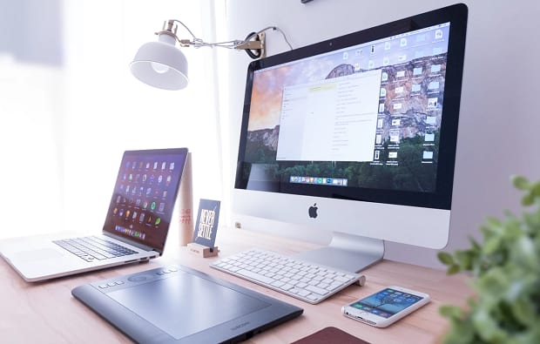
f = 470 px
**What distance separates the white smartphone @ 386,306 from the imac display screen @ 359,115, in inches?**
Approximately 13.4 inches.

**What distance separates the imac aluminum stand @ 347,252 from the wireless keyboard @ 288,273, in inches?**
Approximately 7.0 inches.

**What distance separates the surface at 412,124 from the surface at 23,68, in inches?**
Approximately 38.5 inches.

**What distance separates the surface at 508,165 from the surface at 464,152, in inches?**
Approximately 3.2 inches.

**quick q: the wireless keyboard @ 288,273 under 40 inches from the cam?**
Yes.

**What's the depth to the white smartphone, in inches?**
Approximately 26.2 inches.

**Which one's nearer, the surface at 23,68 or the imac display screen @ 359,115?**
The imac display screen @ 359,115.

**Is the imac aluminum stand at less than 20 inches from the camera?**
No.

